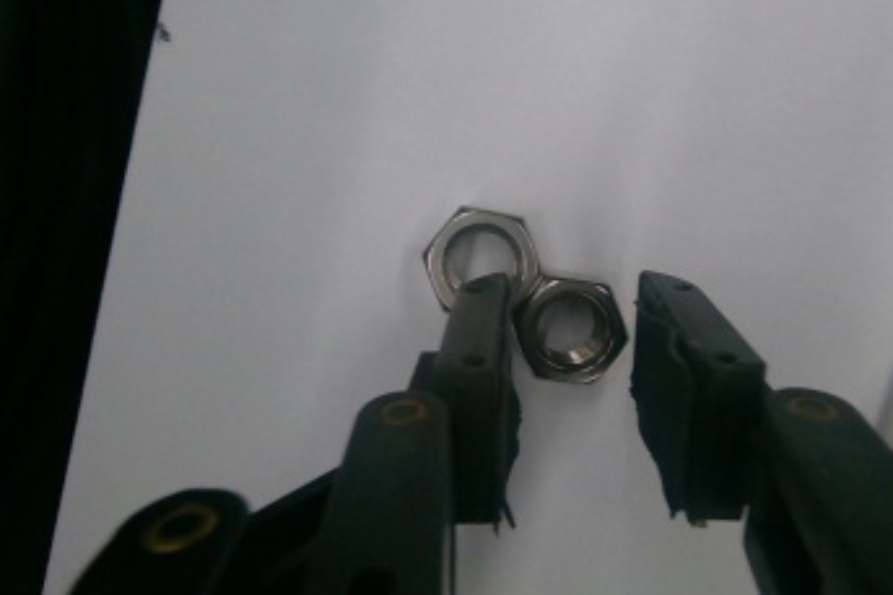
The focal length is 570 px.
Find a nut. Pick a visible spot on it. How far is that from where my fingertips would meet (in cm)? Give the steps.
Where the fingertips would meet: at (568, 316), depth: about 11.2 cm
Nut: at (574, 365), depth: about 9.9 cm
Ahead = object depth - fingertip depth = 9.9 - 11.2 = -1.3 cm
Right of the fingertips: about 0.0 cm
Down from the fingertips: about 0.8 cm
Straight-line distance = sqrt(ahead^2 + right^2 + down^2) = sqrt((-1.3)^2 + 0.0^2 + 0.8^2) = 1.5 cm
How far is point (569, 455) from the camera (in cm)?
12.4
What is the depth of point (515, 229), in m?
0.111
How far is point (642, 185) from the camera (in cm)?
11.8
